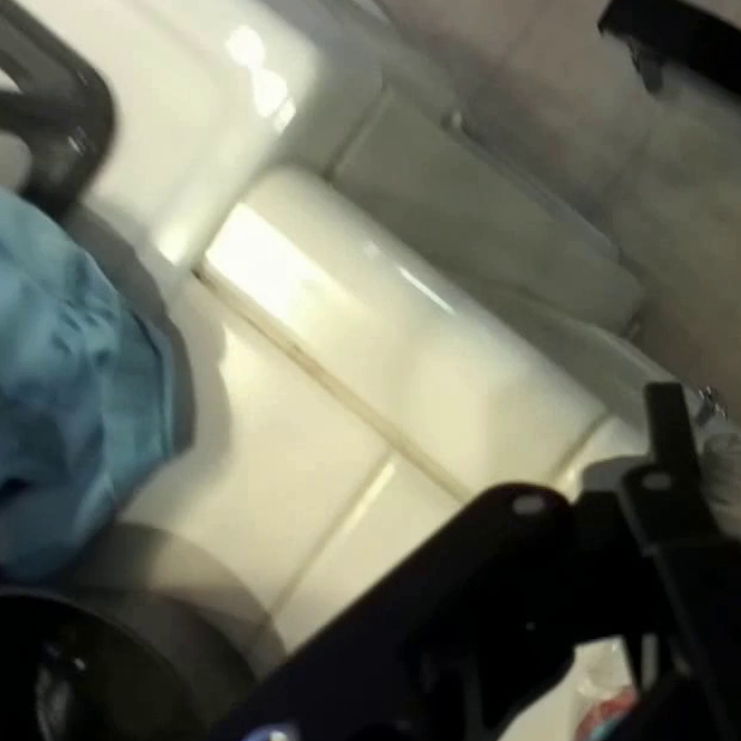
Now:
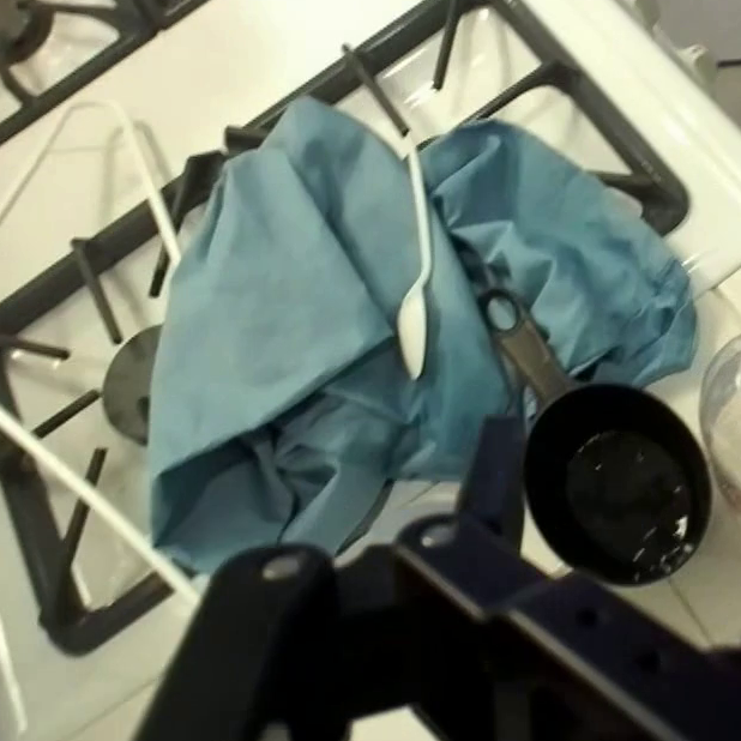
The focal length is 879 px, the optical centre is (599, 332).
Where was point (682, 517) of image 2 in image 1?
hidden
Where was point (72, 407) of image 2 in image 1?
out of view
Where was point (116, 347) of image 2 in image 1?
out of view
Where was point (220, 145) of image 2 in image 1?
out of view
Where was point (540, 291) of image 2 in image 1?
out of view
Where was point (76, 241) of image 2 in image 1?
out of view
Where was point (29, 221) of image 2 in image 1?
out of view
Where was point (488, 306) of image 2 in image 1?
out of view
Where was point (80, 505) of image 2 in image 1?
out of view
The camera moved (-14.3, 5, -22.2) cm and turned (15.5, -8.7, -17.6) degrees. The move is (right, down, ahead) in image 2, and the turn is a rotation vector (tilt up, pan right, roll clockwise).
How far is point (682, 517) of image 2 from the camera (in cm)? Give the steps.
Match in image 1: hidden, so can't triangulate
Depth ≈ 45.0 cm
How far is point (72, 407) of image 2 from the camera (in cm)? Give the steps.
Match in image 1: out of view, so can't triangulate
Depth ≈ 55.8 cm
